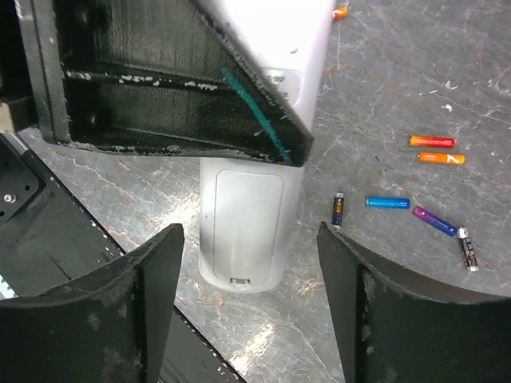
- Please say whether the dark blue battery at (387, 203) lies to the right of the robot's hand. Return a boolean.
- true
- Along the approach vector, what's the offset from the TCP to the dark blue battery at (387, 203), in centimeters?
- ~10.6 centimeters
